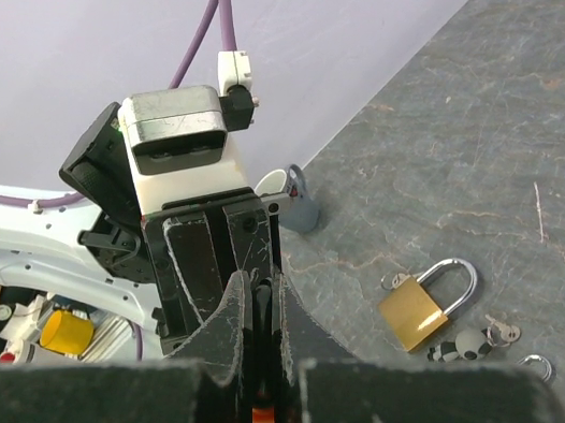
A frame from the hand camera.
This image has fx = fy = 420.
Is pixel (402, 301) nearer the camera than pixel (450, 69), or is it the reverse? -> Pixel (402, 301).
Give me the direct distance from pixel (110, 171) to pixel (27, 331). In metres, please. -> ~1.219m.
Figure out whether pixel (110, 171) or pixel (342, 144) is nearer the camera. -> Pixel (110, 171).
Let me know whether pixel (27, 331) is farther from the camera than 0.7m. Answer yes or no. -> Yes.
Which has the lower depth value, pixel (434, 264) or pixel (27, 90)? -> Pixel (434, 264).
